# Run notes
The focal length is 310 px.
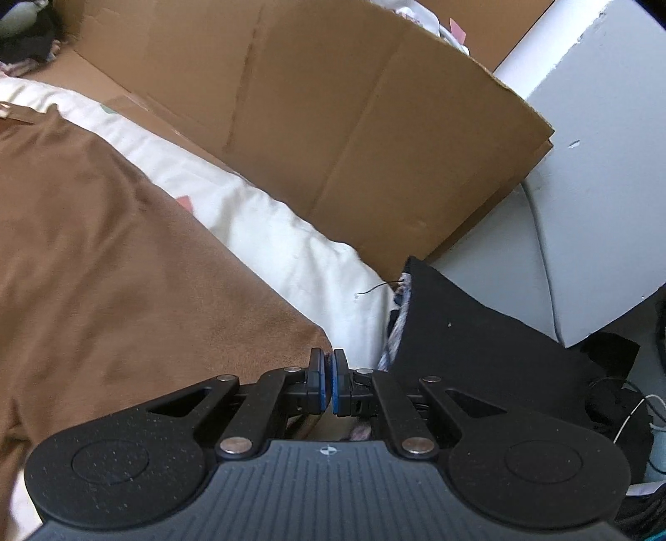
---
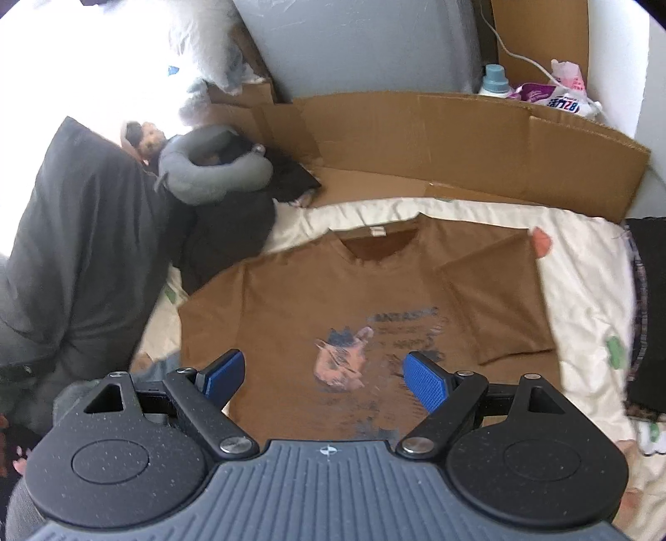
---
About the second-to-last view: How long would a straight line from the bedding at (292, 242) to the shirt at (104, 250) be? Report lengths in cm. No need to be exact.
15
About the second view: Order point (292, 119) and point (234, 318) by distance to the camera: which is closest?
point (234, 318)
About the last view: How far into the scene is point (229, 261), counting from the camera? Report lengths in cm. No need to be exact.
64
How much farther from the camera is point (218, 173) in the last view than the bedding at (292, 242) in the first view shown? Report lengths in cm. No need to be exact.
38
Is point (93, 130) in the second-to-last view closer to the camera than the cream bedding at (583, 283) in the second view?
yes
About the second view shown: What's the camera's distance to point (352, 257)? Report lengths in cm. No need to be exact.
58
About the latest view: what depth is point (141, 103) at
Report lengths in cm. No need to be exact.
62
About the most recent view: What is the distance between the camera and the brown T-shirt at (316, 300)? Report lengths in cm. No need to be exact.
56
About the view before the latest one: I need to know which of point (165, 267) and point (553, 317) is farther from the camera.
point (553, 317)
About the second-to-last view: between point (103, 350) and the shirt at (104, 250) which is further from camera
shirt at (104, 250)
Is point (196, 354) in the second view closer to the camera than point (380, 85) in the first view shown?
no
